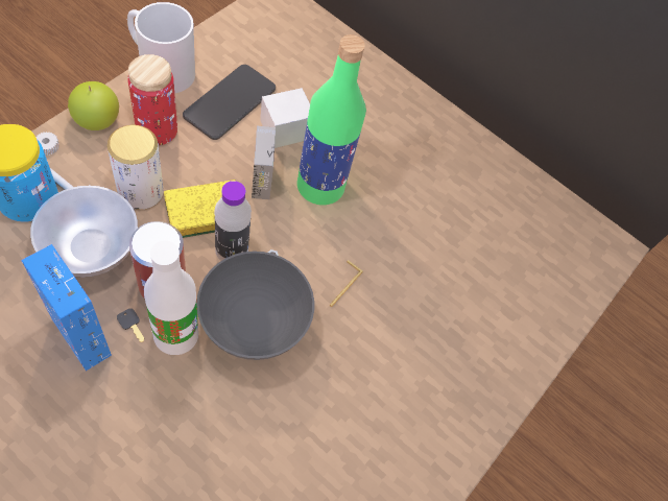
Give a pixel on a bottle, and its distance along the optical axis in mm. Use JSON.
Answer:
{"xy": [232, 221], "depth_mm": 916}

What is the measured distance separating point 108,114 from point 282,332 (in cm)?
42.4

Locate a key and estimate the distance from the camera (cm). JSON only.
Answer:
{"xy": [130, 321], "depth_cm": 94.7}

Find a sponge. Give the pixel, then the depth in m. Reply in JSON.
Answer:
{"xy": [193, 208], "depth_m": 1.019}

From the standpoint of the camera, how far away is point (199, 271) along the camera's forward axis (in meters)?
1.001

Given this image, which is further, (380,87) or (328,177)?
(380,87)

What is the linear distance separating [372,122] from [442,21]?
0.213m

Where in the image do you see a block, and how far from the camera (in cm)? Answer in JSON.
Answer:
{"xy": [286, 116], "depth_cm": 108.4}

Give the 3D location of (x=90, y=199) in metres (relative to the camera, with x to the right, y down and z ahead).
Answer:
(-0.346, -0.072, 0.997)

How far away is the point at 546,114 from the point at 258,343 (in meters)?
0.617

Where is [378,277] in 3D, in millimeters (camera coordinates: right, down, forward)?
(66, 39, 1038)

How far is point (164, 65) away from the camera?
3.258 feet

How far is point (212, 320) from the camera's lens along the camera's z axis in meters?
0.945

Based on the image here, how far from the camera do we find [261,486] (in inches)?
34.31

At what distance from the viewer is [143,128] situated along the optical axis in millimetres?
957

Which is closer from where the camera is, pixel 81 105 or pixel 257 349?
pixel 257 349

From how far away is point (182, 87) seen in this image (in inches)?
45.07

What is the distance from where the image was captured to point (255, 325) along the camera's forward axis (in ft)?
3.180

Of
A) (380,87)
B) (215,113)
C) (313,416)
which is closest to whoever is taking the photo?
(313,416)

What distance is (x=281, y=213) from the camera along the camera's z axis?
106.7cm

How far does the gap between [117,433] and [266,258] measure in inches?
11.66
